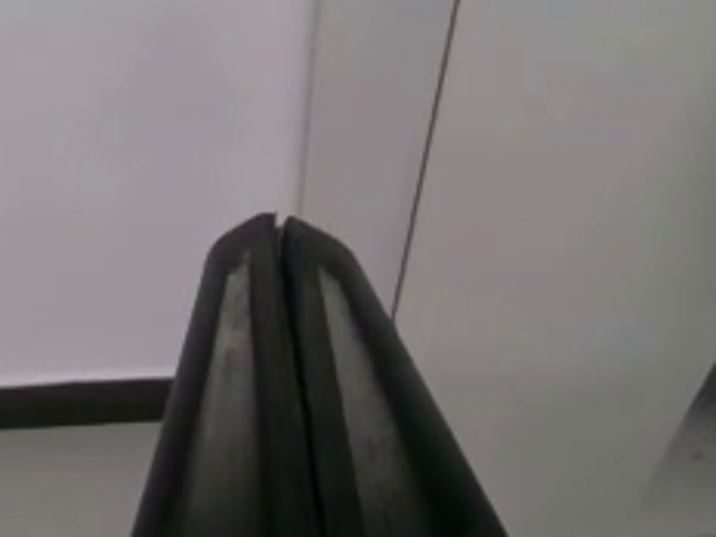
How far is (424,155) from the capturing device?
53.2 centimetres

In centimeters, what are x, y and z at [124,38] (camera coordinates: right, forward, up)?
(-17.9, 76.3, 17.6)

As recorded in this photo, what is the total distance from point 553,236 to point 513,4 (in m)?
0.164

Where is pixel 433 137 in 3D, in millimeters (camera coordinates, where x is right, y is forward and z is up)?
(35, 525, 66)

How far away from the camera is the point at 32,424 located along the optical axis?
1043 millimetres

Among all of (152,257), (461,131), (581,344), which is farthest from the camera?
(152,257)

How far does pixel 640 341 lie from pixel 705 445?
34.2cm

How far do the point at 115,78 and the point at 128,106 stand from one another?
0.093 feet

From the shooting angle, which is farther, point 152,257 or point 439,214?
point 152,257

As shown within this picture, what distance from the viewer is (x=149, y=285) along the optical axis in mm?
949

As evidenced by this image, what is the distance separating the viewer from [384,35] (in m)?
0.591

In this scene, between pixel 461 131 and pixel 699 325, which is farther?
pixel 699 325

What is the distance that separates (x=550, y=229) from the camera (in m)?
0.599

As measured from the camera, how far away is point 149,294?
3.145 feet

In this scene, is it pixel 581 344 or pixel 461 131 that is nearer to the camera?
pixel 461 131

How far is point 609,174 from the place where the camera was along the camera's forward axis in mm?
577

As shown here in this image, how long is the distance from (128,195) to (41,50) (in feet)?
0.527

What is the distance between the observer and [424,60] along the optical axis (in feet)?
1.692

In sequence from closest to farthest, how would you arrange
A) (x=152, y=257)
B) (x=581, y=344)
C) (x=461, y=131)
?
(x=461, y=131) → (x=581, y=344) → (x=152, y=257)

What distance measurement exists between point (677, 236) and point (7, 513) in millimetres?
693

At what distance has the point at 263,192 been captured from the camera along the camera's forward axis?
894 millimetres

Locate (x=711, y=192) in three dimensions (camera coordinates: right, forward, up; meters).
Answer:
(0.194, 0.609, 0.042)
